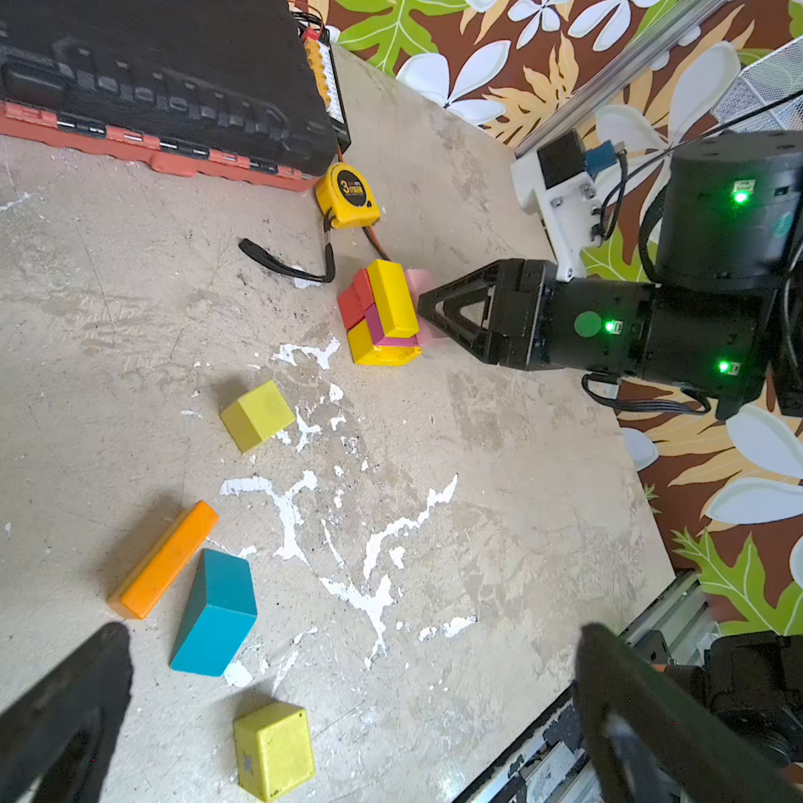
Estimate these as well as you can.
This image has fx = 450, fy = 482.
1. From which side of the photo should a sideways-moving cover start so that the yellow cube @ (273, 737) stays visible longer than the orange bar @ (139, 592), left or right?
Left.
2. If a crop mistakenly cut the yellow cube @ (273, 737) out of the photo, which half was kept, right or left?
Right.
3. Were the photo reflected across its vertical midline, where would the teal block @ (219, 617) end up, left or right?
Right.
